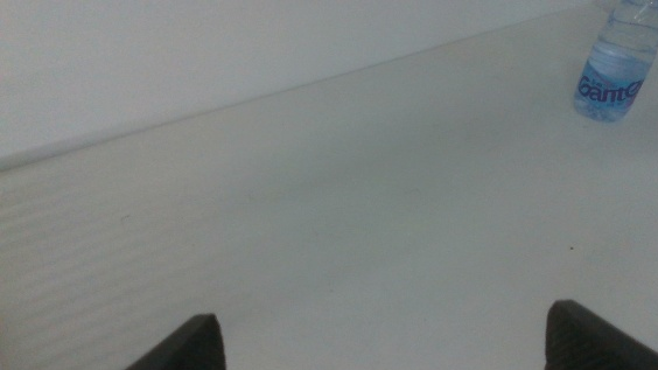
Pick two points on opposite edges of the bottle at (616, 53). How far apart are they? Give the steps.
Actual size ≈ 6.5 cm
Endpoints: (595, 44), (649, 69)
Size in the image = √((649 − 595)² + (69 − 44)²) = 60 px
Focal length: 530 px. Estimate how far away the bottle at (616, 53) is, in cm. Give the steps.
Distance from the camera = focal length × actual size ÷ size in the image = 530 × 6.5 ÷ 60 = 57.4 cm
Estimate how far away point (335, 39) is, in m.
0.637
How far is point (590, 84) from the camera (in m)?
0.585
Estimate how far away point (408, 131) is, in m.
0.633
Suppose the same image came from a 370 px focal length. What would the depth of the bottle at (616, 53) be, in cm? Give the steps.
Distance from the camera = focal length × actual size ÷ size in the image = 370 × 6.5 ÷ 60 = 40.1 cm
